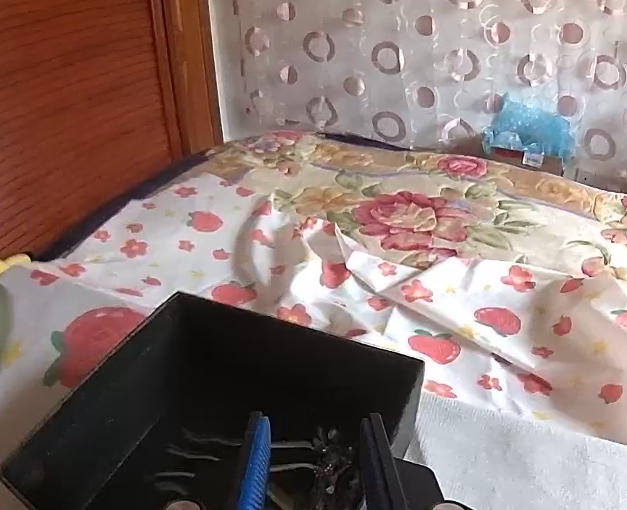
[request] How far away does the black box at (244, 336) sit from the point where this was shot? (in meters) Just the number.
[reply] 0.200
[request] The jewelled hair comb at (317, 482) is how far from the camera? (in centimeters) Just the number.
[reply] 16.7
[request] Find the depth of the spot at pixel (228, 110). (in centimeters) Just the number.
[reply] 224.0
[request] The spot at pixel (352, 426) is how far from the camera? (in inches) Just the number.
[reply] 7.2
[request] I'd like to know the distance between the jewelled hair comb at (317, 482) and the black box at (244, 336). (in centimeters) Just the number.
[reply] 7.3
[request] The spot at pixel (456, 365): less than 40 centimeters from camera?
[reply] No.
